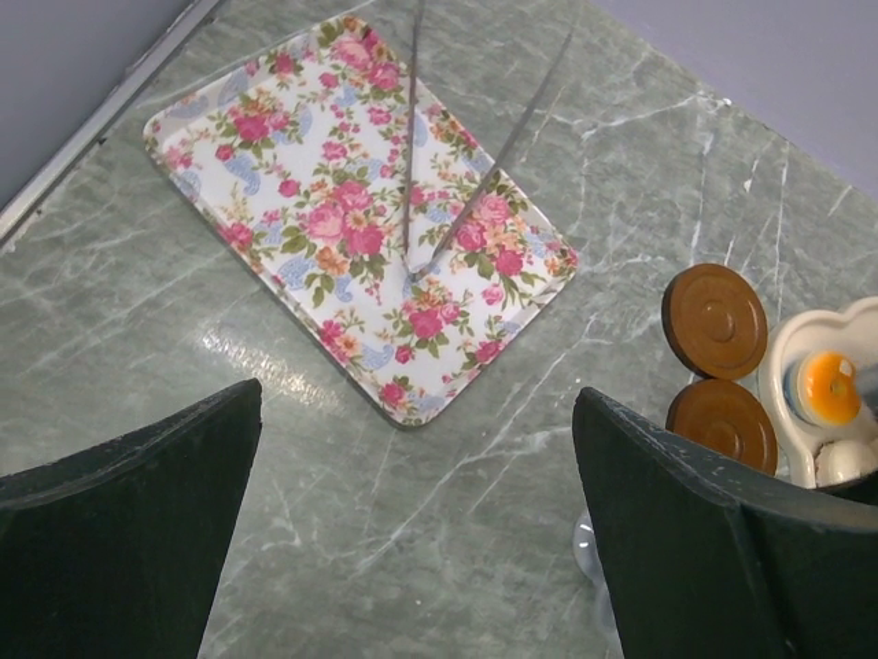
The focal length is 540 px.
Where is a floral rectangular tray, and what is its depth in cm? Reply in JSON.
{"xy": [284, 151], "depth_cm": 41.7}
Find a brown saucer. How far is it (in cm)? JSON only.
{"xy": [715, 323], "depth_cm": 48.9}
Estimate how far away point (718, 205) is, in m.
0.54
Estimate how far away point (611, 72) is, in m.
0.54
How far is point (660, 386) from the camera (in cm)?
46.6
